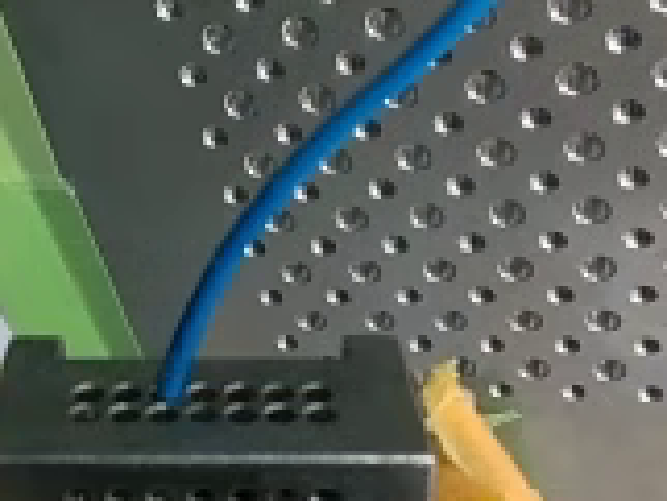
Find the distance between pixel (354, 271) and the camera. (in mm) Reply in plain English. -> Pixel (354, 271) sits 355mm from the camera.
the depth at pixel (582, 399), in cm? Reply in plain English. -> From where the picture was taken, pixel (582, 399) is about 37.3cm away.
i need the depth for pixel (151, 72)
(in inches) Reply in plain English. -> Measured from the camera, pixel (151, 72) is 12.3in away.
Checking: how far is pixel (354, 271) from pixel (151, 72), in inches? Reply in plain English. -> The distance from pixel (354, 271) to pixel (151, 72) is 3.3in.
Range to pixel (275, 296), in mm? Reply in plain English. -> The distance between the lens and pixel (275, 296) is 369mm.
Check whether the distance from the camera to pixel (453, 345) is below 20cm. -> no
